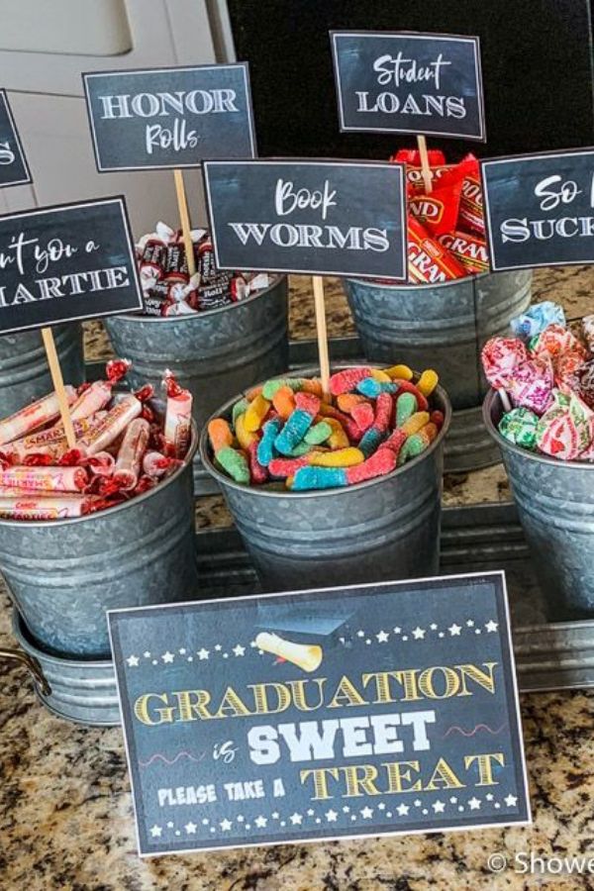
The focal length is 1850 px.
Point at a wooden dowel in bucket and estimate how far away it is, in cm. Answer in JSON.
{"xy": [322, 332], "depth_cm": 88.4}
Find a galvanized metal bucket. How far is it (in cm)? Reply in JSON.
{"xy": [343, 522], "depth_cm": 83.7}
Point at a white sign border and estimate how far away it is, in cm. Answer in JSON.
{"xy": [358, 837], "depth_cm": 79.0}
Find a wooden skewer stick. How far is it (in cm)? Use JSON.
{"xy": [58, 385], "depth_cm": 88.0}
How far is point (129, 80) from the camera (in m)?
1.049
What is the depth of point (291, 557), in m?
0.858
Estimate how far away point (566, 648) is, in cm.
84.3
